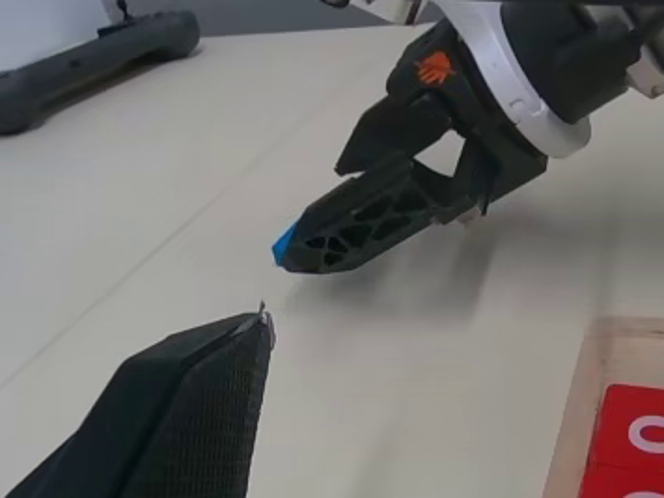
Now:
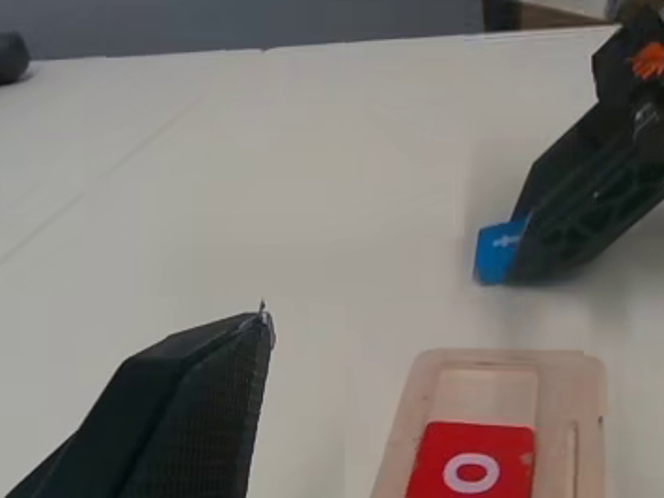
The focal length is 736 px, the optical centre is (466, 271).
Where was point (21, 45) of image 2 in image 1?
[194, 22]
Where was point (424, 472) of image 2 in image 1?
[607, 431]
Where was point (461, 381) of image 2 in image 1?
[636, 347]
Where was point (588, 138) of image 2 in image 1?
moved
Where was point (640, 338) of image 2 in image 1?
out of view
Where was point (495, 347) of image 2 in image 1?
out of view
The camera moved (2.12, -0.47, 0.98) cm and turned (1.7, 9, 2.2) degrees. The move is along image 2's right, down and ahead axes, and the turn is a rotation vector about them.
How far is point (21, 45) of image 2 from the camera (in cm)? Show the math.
Same point in image 1: (194, 22)
Lens distortion: too large to triangulate
Depth ≈ 67.0 cm
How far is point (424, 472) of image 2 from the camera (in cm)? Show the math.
Same point in image 1: (607, 431)
Lens distortion: small
With the camera's turn undone = (607, 431) rotated by (-1.7, -9, -2.2) degrees = (497, 448)
Disparity in x = 497 − 424 = 73 px
Pixels from centre = 497 − 466 = 31 px
Depth = (focal length × move right − pixels from centre × move ahead) / disparity = (736 × 2.12 − 31 × 0.98) / 73 = (1560.32 − 30.38) / 73 = 1529.94 / 73 = 21.0 cm
